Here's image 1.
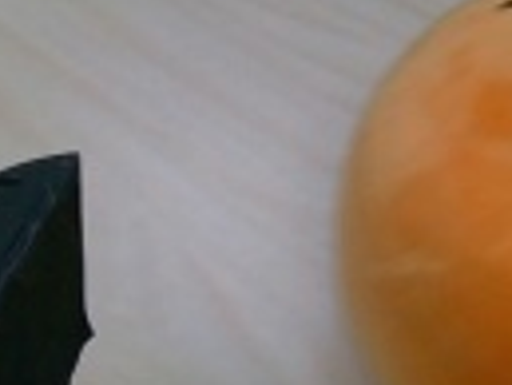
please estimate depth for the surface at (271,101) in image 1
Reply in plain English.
Approximately 30.7 cm.
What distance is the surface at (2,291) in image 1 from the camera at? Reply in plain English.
Its depth is about 7.3 cm.
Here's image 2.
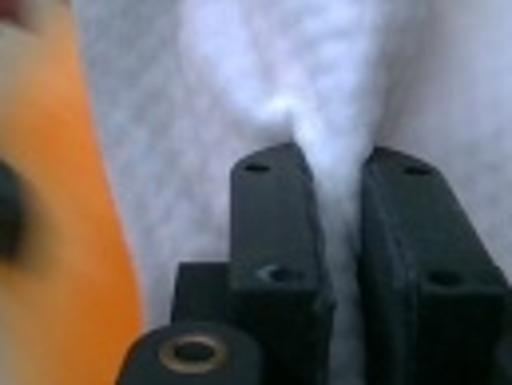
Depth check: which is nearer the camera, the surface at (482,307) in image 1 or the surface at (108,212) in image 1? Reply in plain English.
The closer one is the surface at (482,307) in image 1.
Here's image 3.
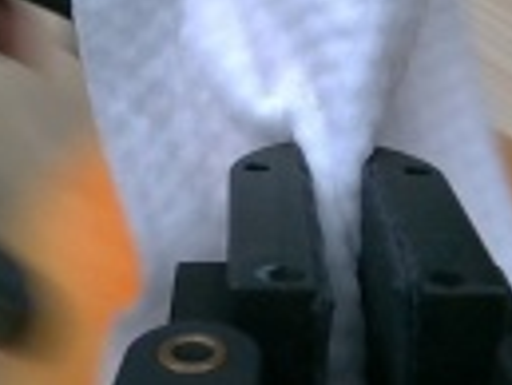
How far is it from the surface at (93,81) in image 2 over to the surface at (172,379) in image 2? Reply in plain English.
Estimated: 5.6 cm.
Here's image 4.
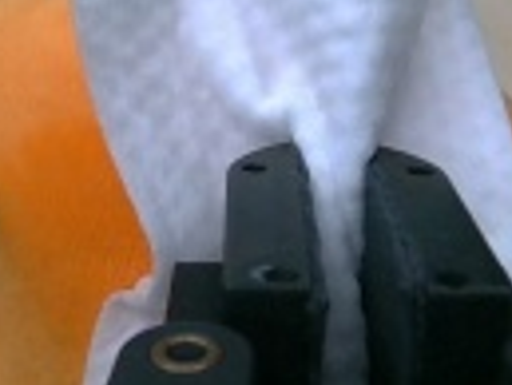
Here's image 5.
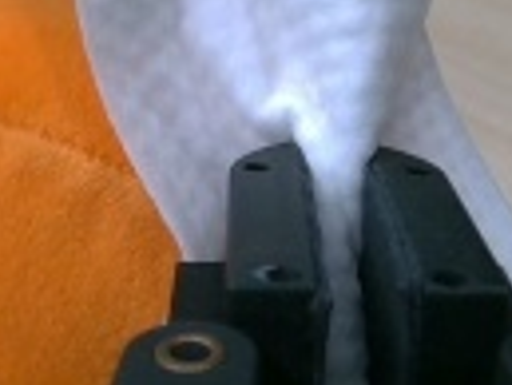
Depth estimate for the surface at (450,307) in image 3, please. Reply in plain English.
Depth: 7.4 cm.
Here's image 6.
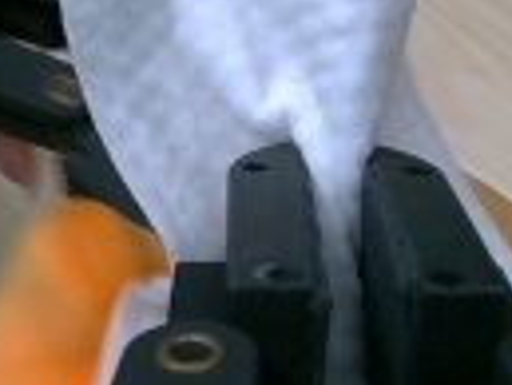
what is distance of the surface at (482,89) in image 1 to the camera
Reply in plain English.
That's 17.6 cm.
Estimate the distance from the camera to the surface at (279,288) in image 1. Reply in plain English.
25.8 cm, roughly.
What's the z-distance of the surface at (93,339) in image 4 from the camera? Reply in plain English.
About 10.0 cm from the camera.
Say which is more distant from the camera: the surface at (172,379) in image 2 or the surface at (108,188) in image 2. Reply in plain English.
The surface at (108,188) in image 2 sits farther back.
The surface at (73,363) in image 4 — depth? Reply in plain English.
Depth: 10.0 cm.
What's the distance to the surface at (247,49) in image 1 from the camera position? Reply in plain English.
It's about 32.5 cm away.
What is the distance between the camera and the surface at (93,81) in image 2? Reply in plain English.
11.2 cm or so.
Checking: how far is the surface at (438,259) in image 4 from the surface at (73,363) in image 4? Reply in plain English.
Close to 4.5 cm.
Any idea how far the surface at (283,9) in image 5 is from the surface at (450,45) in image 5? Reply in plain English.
Around 22.6 cm, point to point.
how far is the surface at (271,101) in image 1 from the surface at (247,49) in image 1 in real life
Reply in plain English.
Looks like 2.9 cm.
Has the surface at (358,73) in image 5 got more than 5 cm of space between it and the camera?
Yes.
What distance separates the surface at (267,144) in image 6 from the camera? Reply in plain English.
That's 11.5 cm.
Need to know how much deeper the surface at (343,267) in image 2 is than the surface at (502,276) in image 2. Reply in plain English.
About 2.2 cm.
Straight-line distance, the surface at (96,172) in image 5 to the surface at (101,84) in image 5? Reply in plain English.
approx 1.1 cm
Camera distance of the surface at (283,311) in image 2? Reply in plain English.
The surface at (283,311) in image 2 sits about 7.4 cm away.
